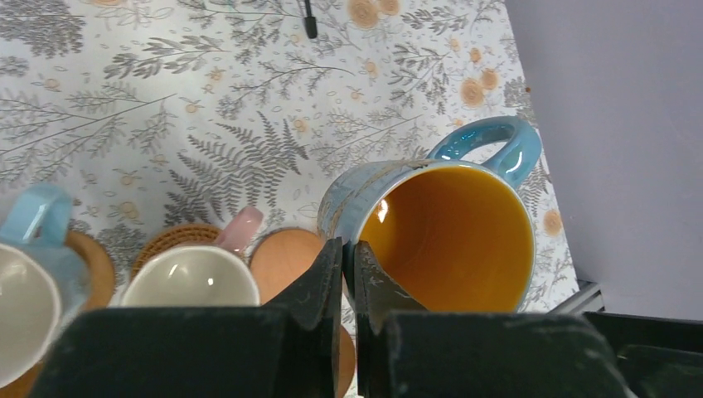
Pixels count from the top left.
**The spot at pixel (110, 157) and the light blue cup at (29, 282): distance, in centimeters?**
14.8

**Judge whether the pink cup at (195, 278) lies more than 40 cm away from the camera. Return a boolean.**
false

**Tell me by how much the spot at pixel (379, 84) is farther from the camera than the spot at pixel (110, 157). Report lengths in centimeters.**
11.6

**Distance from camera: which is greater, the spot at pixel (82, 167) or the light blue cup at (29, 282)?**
spot at pixel (82, 167)

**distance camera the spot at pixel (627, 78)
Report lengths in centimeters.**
45.7

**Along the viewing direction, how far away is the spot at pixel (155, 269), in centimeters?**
22.1

